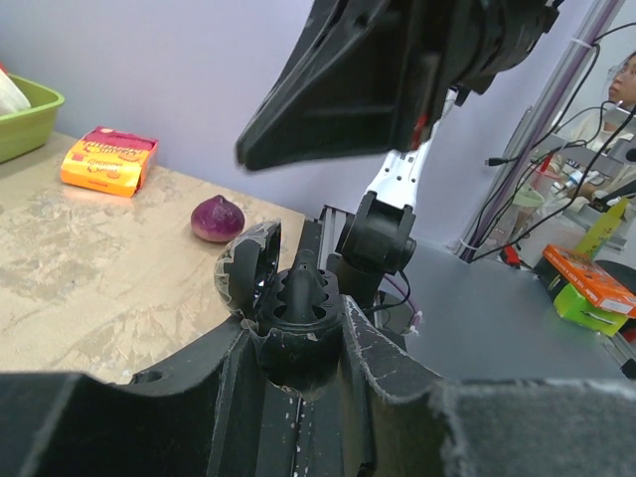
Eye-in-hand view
**Question:** Now determine: pixel [598, 298] or the purple onion at [217, 219], which is farther from the camera?
**Answer:** pixel [598, 298]

**Question:** how about the small black hinged holder at [301, 303], is it farther than 200 millimetres from the camera
**Answer:** nope

**Question:** What depth would a depth sensor at the camera report for pixel [76, 122] (millimeters)? No need to be exact. Say it as you would aloud.
**Answer:** seven hundred twenty-five millimetres

**Question:** Using depth, how far is pixel [76, 122] from the small black hinged holder at [301, 303] (millimeters)? No need to be exact. Say it as you would aloud.
**Answer:** eight hundred five millimetres

**Question:** whats closer to the camera pixel [615, 220] or pixel [144, 18]
**Answer:** pixel [144, 18]

**Question:** Pixel [566, 21] — depth (millimeters)? No need to be exact. Say it as you would aloud.
**Answer:** six hundred eight millimetres

**Question:** What is the depth value of pixel [605, 30] (millimeters)? No need to be exact. Say it as you would aloud.
**Answer:** five hundred ninety-six millimetres

**Question:** I'd like the distance from the camera to pixel [282, 171]. In millimeters, please. No need to be exact. Say it as you would aloud.
**Answer:** seven hundred fifty-eight millimetres

